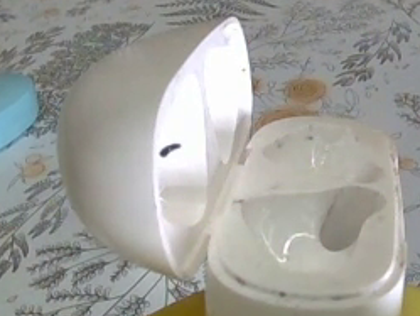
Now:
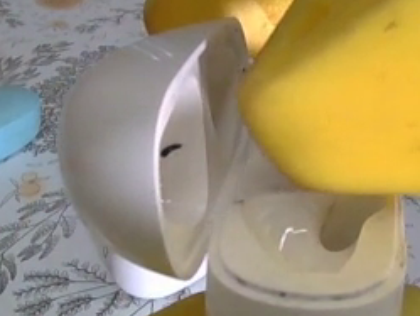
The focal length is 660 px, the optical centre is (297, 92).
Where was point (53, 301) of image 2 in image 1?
[67, 271]
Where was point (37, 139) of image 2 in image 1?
[38, 122]
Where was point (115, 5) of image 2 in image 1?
out of view
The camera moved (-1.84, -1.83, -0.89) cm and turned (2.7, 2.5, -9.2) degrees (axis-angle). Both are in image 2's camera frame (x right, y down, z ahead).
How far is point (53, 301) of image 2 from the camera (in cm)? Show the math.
Match in image 1: (67, 271)
Lens distortion: small
Corrected for the turn = (67, 271) rotated by (-2.7, -2.5, 9.2) degrees = (2, 265)
Parallax in x = 2 − 53 = -51 px
Pixels from centre = 2 − 297 = -295 px
Depth = (focal length × move right − pixels from centre × move ahead) ÷ parallax = (660 × (-1.84) − (-295) × (-0.89)) ÷ (-51) = (-1214.4 − 262.55) ÷ (-51) = -1476.95 ÷ (-51) = 29.0 cm
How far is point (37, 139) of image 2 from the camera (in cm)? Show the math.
Match in image 1: (38, 122)
Lens distortion: small
Corrected for the turn = (38, 122) rotated by (-2.7, -2.5, 9.2) degrees = (0, 109)
Parallax in x = 0 − 37 = -37 px
Pixels from centre = 0 − 297 = -297 px
Depth = (focal length × move right − pixels from centre × move ahead) ÷ parallax = (660 × (-1.84) − (-297) × (-0.89)) ÷ (-37) = (-1214.4 − 264.33) ÷ (-37) = -1478.73 ÷ (-37) = 40.0 cm
